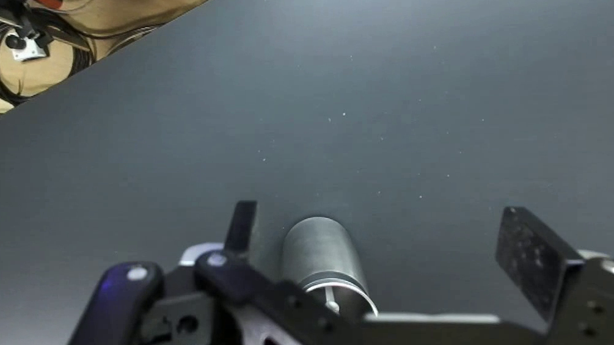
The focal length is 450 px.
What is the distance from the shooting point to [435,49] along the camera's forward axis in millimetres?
589

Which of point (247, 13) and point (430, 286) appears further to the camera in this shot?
point (430, 286)

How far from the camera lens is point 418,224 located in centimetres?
61.2

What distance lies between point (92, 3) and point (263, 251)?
110.5 cm

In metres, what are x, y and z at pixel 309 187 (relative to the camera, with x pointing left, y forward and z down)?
(-0.003, 0.603, 0.020)

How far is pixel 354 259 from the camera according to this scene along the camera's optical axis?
0.496 m

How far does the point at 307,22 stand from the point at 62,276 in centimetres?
48.0

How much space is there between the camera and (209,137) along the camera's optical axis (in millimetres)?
594

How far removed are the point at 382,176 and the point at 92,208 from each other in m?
0.394

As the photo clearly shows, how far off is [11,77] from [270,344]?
158.9 cm

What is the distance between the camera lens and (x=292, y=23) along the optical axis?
581 mm

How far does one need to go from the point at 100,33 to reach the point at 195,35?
925 mm

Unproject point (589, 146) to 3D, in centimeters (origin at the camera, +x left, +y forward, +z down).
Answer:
(-37.5, 60.7, -3.4)

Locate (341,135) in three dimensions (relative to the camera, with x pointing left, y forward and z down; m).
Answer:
(-0.045, 0.597, -0.050)

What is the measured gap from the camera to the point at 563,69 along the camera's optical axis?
1.953 feet

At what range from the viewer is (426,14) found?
1.915 ft

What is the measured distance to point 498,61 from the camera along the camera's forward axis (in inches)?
23.32

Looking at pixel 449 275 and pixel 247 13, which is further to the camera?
pixel 449 275

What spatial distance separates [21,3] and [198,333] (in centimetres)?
62.7

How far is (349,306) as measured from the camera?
0.381 meters

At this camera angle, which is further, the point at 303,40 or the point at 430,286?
the point at 430,286
